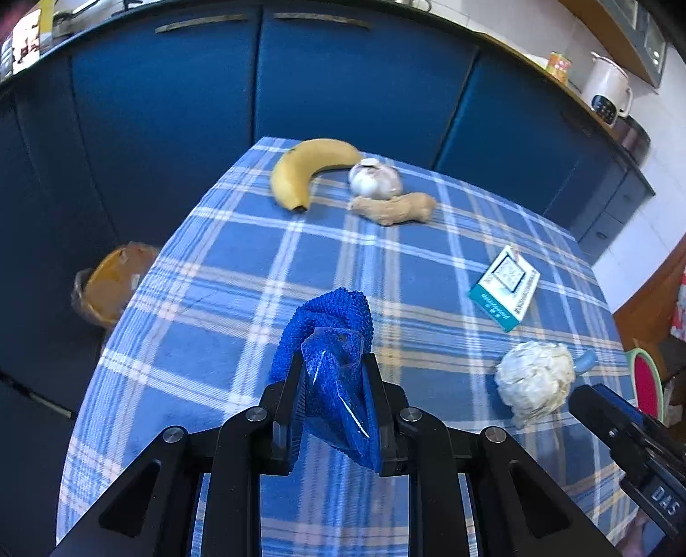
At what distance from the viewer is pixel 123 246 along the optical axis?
0.550 meters

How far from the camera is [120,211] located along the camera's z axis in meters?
0.475

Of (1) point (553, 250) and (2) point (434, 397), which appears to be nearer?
(2) point (434, 397)

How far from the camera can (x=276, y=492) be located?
10.8 cm

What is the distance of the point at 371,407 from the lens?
82 mm

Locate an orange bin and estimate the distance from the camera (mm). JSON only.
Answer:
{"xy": [114, 283], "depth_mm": 510}

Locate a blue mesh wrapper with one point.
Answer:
(332, 342)

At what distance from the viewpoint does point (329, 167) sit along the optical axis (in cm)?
29.7

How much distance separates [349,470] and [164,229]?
64.3cm

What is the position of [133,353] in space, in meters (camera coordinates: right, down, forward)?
(-0.133, 0.046, 0.135)

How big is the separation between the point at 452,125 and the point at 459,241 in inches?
14.24

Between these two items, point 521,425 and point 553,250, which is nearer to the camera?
point 521,425

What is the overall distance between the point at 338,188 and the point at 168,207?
17.44 inches

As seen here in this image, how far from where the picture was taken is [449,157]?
0.533 meters

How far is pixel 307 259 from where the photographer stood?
21.3cm

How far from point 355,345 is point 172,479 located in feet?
0.295

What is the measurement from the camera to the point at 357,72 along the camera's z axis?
37.7 cm

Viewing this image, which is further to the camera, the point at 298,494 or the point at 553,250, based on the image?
the point at 553,250

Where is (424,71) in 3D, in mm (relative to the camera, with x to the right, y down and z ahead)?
(148, -373, 380)
